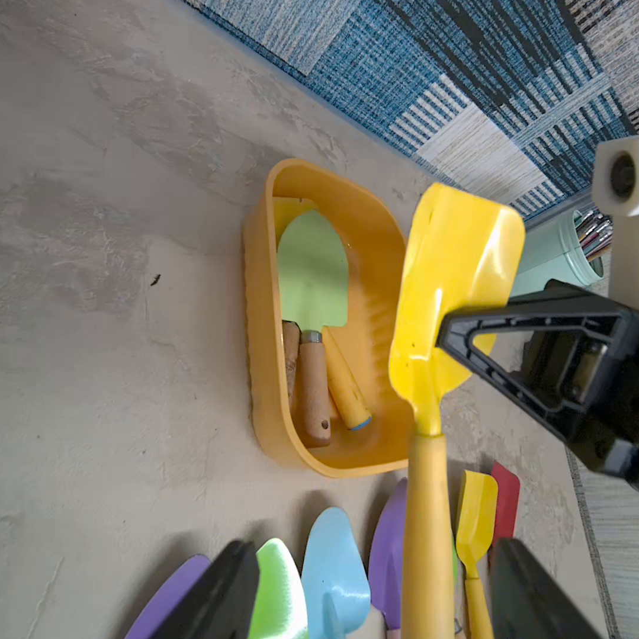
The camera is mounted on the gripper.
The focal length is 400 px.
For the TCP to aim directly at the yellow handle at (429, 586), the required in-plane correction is 2.2 cm to the right and 7.7 cm down.
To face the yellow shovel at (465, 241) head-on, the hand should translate 3.8 cm to the right and 4.4 cm up.
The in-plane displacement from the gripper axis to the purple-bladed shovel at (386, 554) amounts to 0.8 cm to the right and 23.5 cm down.
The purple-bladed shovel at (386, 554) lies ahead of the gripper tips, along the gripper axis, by 16.9 cm.
